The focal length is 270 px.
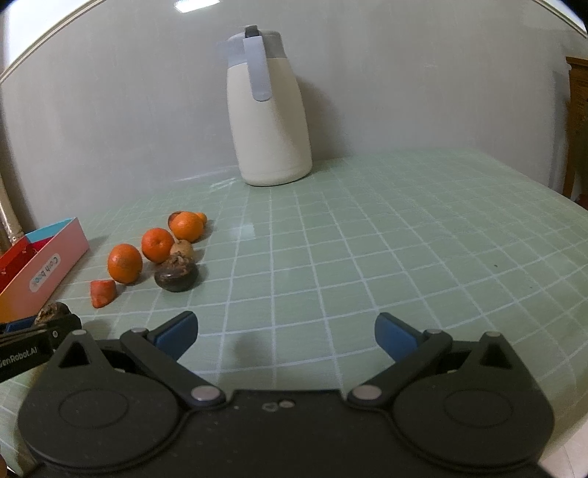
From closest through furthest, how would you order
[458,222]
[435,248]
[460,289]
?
[460,289] < [435,248] < [458,222]

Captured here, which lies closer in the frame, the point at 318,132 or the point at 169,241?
the point at 169,241

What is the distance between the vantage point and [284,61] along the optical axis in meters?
0.362

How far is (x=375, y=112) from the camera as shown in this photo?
49.8 centimetres

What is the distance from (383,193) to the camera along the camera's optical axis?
355 mm

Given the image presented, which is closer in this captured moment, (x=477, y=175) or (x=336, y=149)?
(x=477, y=175)

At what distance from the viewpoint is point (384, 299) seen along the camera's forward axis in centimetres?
19.2

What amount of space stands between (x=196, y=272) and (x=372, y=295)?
0.514ft

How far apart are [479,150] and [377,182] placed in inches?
14.17

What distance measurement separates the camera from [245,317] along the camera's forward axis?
0.201m

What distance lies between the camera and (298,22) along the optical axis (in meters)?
0.401

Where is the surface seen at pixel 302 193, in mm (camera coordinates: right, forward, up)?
(23, 398, 81)

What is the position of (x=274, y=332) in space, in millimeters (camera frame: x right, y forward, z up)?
(-8, 184, -58)

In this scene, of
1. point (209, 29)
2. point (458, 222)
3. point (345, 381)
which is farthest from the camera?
point (209, 29)

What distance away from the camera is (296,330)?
18.2cm

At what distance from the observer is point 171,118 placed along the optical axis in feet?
1.620

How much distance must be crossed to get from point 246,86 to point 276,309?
0.337 metres

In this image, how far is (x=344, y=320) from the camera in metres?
0.183

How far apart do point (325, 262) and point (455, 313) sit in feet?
0.403

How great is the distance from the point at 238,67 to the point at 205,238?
27.4cm

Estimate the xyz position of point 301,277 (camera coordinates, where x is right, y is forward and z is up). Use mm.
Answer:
(13, 233, -24)

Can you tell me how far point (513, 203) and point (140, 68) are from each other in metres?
0.723

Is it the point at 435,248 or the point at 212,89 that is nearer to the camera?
the point at 435,248
